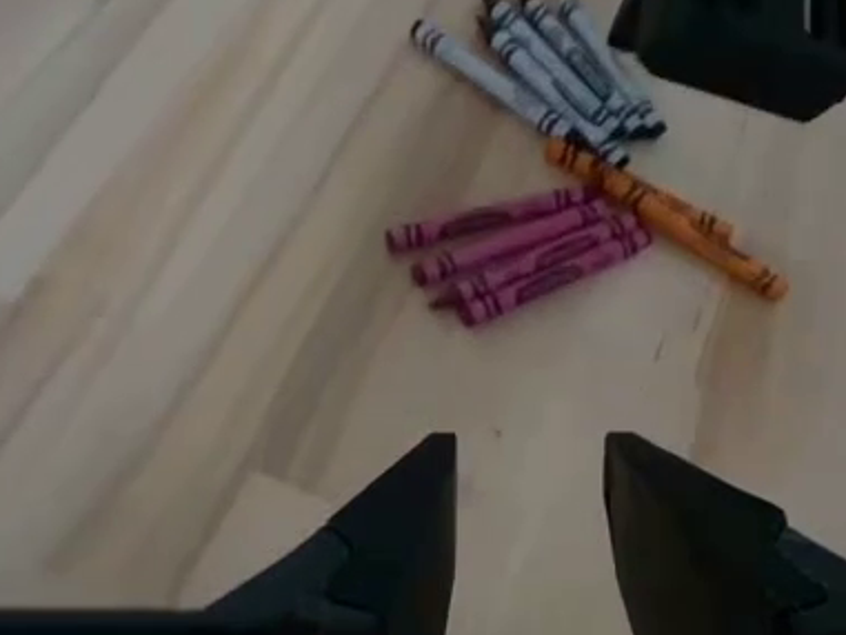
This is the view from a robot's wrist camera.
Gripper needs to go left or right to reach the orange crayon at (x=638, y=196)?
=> Right.
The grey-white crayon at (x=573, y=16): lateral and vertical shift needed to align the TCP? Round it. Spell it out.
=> Right: three centimetres, then up: eight centimetres.
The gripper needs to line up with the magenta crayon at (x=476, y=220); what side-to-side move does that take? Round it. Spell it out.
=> Left: one centimetre.
